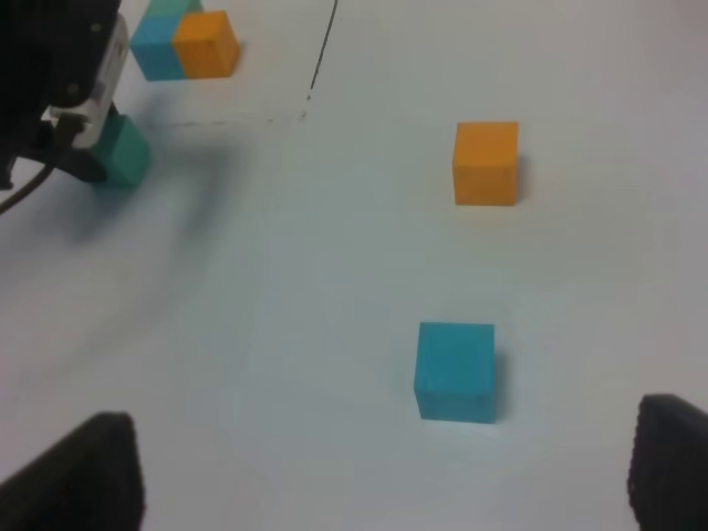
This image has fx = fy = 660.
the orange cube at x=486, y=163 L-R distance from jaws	right 8.4 centimeters
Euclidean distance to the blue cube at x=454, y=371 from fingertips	24.0 centimeters
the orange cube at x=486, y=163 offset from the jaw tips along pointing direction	32.7 centimeters
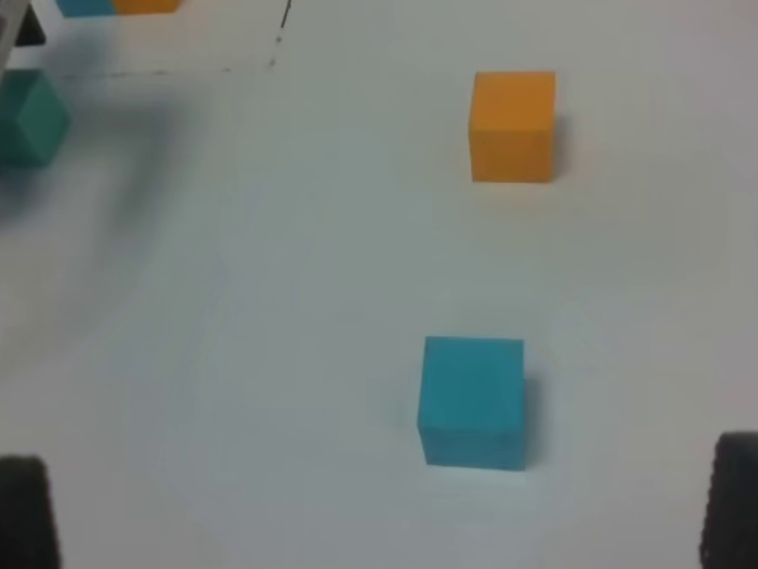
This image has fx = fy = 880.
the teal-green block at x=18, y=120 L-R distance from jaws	left 18.5 centimeters
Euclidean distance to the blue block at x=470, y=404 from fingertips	23.9 centimeters
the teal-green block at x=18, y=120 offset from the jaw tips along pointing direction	40.6 centimeters
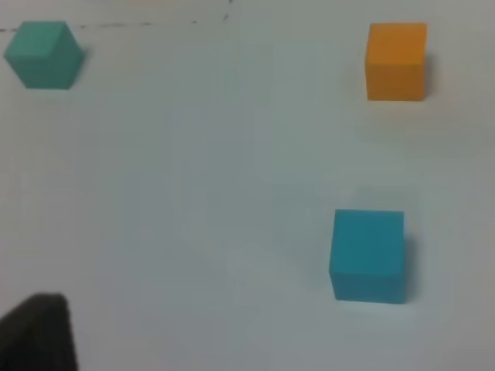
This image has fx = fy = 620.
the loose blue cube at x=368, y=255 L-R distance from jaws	right 5.2 centimeters
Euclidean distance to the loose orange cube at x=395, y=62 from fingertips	33.9 centimeters
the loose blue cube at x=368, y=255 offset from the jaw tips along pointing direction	20.7 centimeters
